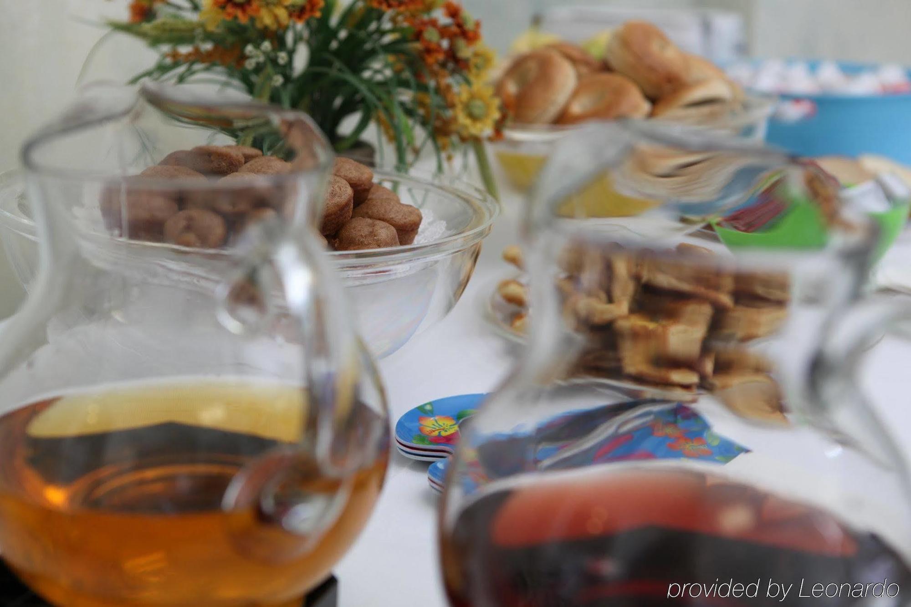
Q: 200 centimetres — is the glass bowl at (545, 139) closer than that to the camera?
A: yes
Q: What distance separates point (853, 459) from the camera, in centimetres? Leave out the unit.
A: 53.2
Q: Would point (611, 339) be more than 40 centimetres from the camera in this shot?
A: yes
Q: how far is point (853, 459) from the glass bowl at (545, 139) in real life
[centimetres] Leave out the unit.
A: 74.7
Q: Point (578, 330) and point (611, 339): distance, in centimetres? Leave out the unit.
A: 1.4
